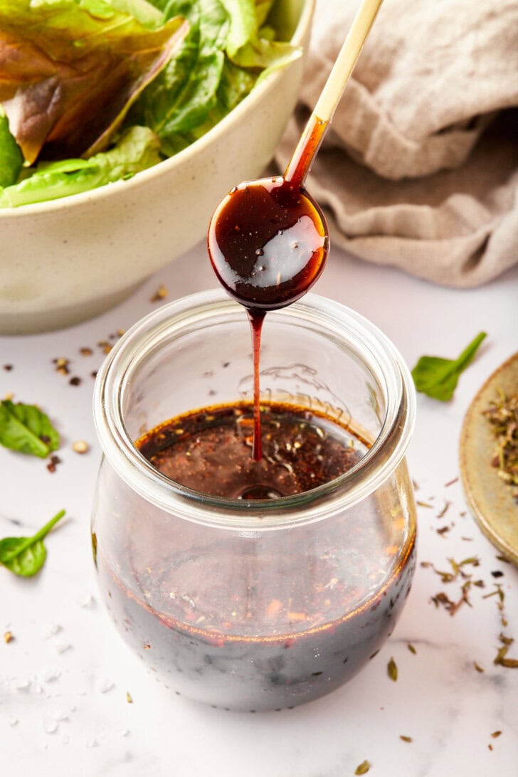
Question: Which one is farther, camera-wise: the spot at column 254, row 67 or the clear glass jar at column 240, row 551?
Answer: the spot at column 254, row 67

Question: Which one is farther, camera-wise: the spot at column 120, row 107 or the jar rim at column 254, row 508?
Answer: the spot at column 120, row 107

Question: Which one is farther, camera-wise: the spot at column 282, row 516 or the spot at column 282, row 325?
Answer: the spot at column 282, row 325

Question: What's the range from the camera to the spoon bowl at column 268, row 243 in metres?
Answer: 0.381 meters

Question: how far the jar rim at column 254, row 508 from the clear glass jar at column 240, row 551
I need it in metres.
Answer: 0.024 meters

